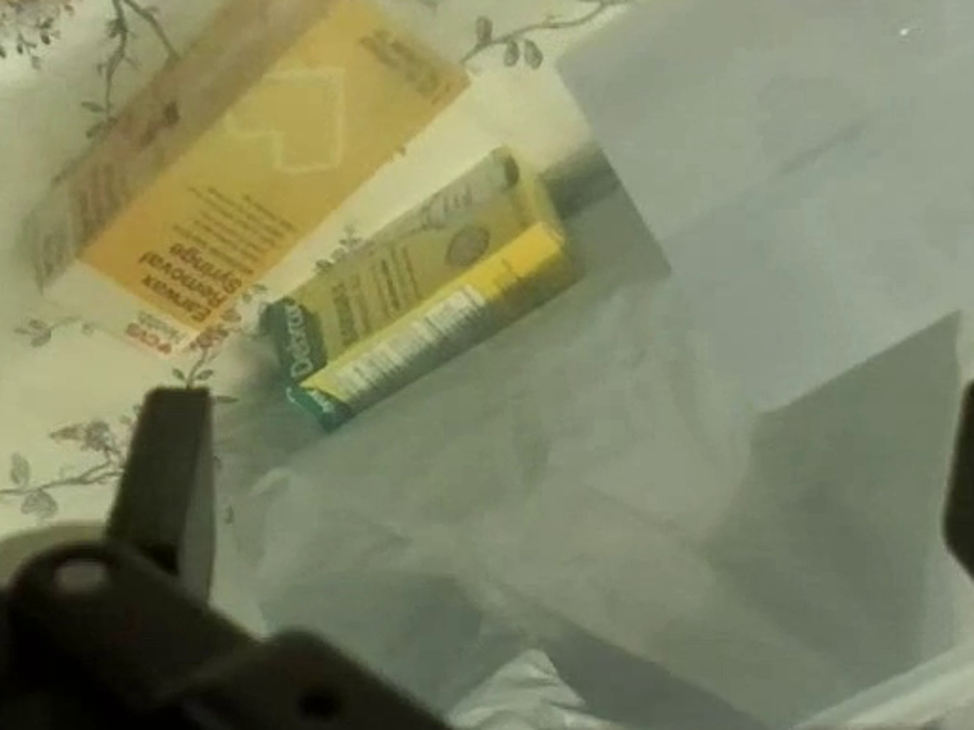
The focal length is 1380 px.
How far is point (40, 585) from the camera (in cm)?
11.3
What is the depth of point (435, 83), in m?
0.382
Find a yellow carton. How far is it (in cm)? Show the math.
Pixel: (235, 153)
Endpoints: (156, 75), (307, 236)
Apparent size = sqrt((307 - 156)^2 + (236 - 75)^2) = 221 px
Physical size: about 6.5 cm
Depth = focal length * physical size / apparent size = 1380 * 6.5 / 221 = 40.6 cm
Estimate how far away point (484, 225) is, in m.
0.447
